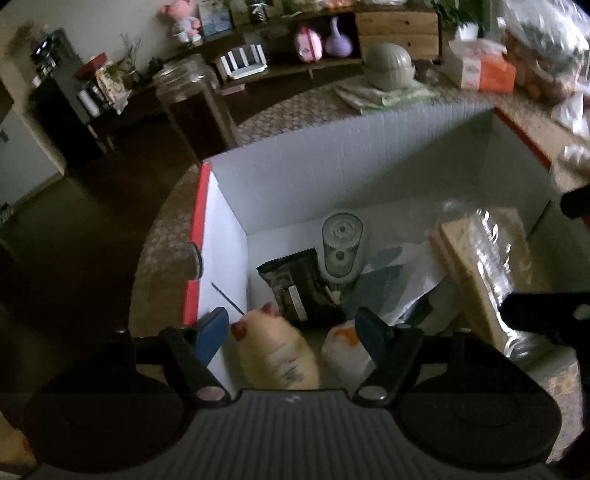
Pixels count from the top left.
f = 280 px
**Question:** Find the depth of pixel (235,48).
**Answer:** Estimated at 136.7 centimetres.

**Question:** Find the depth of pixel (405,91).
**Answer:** Estimated at 38.6 centimetres.

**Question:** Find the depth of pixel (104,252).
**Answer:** Estimated at 119.3 centimetres.

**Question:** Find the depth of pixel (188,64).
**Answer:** Estimated at 22.1 centimetres.

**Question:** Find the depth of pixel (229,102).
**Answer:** Estimated at 163.0 centimetres.

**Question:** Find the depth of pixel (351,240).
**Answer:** Estimated at 24.4 centimetres.

